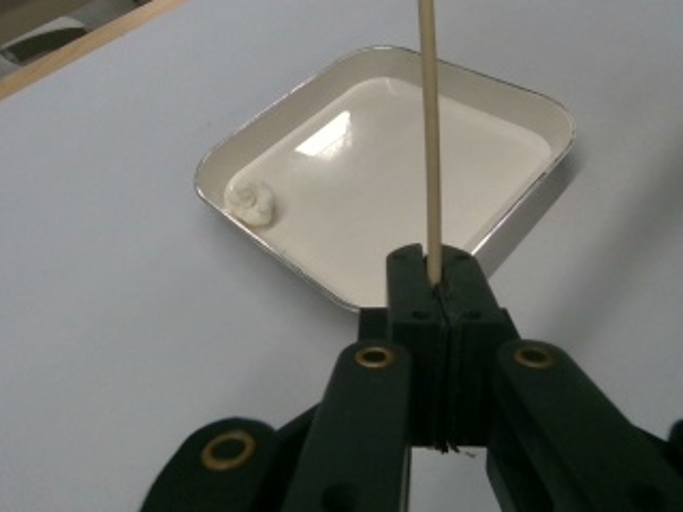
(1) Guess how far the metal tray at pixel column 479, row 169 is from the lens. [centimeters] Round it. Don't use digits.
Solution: Twenty-three centimetres
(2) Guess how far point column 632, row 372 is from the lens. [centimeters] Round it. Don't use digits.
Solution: Sixteen centimetres
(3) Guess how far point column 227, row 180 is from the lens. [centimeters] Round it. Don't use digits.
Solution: Twenty-six centimetres
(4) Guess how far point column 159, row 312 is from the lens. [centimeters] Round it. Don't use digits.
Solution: Twenty-two centimetres
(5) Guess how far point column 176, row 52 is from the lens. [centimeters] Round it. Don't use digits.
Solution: Thirty-seven centimetres
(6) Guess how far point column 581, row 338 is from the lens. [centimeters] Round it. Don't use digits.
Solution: Seventeen centimetres
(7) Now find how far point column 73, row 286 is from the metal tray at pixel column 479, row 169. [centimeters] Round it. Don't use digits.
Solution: Twenty-one centimetres
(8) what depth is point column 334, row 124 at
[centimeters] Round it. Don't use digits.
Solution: Twenty-seven centimetres
